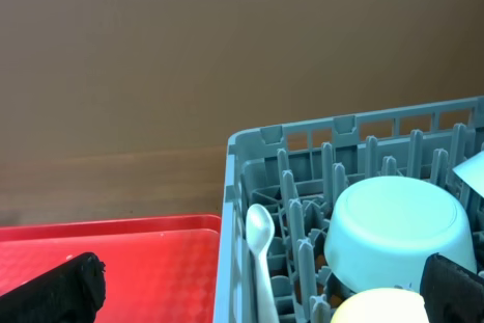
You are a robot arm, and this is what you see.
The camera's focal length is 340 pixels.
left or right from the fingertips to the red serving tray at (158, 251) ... left
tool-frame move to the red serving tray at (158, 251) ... left: 12.4 cm, down: 20.5 cm, forward: 23.4 cm
